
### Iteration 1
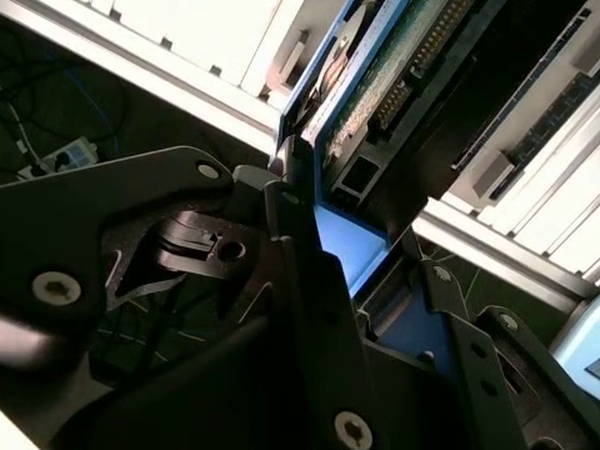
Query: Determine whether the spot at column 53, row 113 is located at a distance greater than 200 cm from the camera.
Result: No.
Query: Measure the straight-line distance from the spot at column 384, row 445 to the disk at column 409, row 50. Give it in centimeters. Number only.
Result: 8.8
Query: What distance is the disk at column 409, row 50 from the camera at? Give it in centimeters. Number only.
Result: 11.6

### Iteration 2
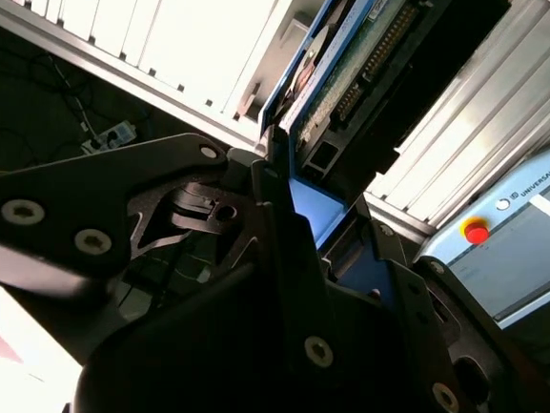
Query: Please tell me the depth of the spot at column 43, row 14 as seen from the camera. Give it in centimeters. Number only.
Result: 44.7

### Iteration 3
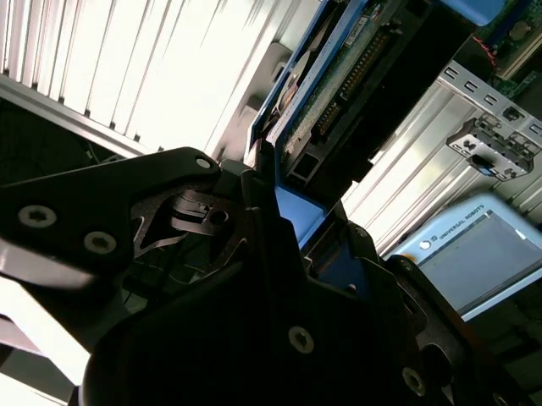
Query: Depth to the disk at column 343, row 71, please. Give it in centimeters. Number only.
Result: 12.0
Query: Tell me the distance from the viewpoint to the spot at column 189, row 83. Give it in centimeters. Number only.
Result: 47.0

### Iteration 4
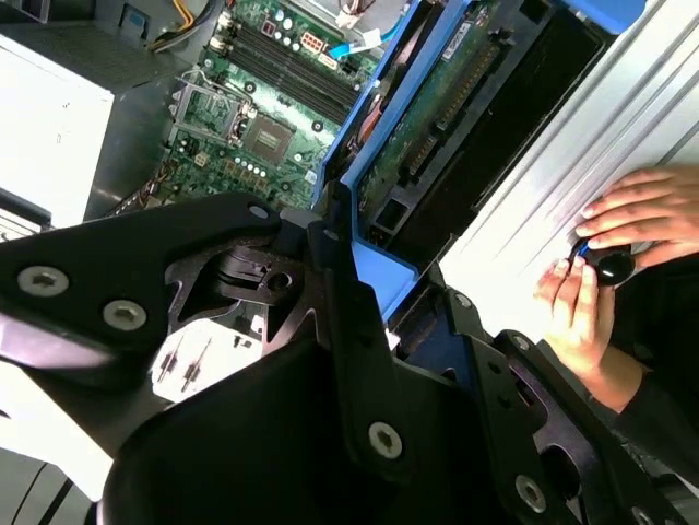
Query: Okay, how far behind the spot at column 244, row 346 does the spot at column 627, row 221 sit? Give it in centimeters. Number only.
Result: 6.3
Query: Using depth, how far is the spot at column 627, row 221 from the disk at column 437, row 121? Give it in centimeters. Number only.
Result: 41.8
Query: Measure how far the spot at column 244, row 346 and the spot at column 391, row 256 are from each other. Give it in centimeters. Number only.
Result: 28.6

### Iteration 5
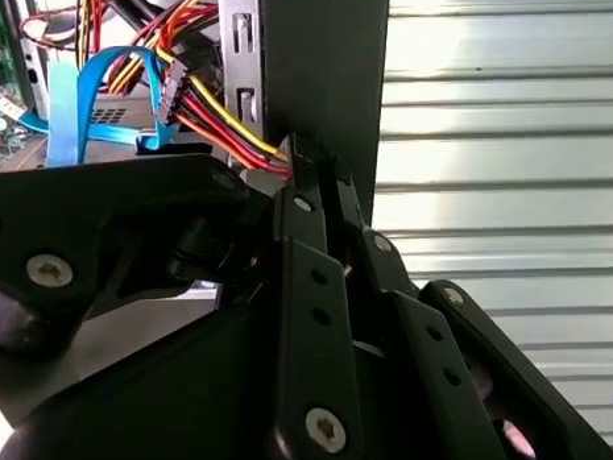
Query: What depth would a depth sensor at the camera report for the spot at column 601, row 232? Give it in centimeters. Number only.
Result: 40.9
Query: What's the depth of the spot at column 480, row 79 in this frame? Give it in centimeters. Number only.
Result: 33.9
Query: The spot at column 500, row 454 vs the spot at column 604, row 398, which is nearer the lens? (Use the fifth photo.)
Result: spot at column 500, row 454
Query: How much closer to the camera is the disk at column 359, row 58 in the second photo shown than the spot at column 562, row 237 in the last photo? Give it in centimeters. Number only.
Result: 29.4
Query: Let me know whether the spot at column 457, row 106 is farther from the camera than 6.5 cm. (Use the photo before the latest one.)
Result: Yes.
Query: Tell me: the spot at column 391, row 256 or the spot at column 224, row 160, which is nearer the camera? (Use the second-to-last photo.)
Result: spot at column 391, row 256
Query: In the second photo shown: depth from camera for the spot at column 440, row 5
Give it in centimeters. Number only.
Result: 9.9
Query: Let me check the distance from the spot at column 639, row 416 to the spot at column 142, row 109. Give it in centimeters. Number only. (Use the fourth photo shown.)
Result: 70.4
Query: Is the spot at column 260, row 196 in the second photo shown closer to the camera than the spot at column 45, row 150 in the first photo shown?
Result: Yes.
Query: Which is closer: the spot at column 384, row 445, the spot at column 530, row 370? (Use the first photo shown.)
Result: spot at column 384, row 445
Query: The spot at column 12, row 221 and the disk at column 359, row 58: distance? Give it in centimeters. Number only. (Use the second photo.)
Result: 10.1
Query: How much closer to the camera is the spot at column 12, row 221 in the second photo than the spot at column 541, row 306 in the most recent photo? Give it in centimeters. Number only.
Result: 38.1
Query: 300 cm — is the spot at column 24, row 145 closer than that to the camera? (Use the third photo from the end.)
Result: Yes.
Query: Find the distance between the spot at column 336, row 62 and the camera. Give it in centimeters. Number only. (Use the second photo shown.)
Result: 13.6
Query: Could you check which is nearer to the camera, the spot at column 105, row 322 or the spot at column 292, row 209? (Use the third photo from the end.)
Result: spot at column 105, row 322
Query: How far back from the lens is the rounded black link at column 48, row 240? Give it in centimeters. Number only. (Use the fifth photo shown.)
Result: 7.5
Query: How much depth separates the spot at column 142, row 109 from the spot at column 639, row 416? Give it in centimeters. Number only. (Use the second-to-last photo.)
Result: 23.4
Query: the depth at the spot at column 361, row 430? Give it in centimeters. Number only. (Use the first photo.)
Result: 6.6
